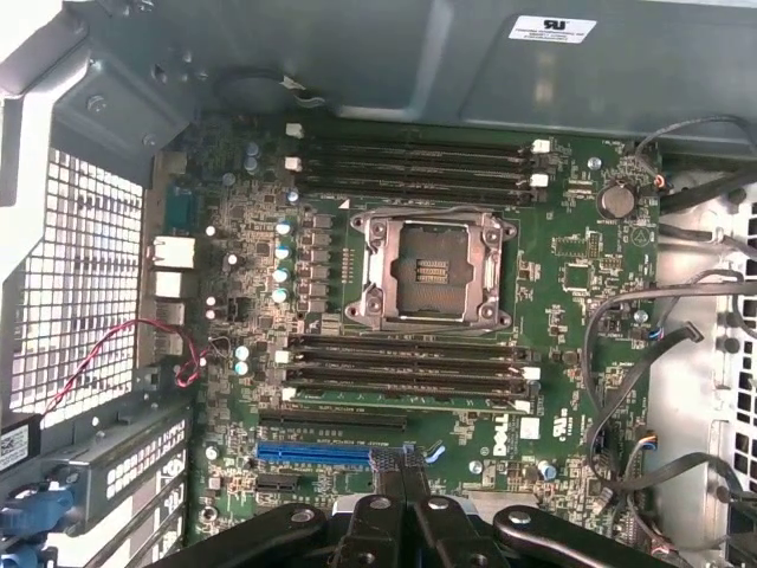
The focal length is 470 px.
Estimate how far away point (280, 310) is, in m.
0.29
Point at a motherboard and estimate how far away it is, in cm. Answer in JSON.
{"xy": [403, 278], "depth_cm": 29.0}
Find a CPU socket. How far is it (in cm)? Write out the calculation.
Location: (432, 263)
Edge pixels: (431, 210), (431, 330)
Size in the image = 330 − 210 = 120 px
True size ≈ 7.5 cm
Distance = focal length × true size / size in the image = 470 × 7.5 / 120 = 29.4 cm
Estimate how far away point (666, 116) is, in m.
0.26
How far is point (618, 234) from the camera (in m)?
0.30
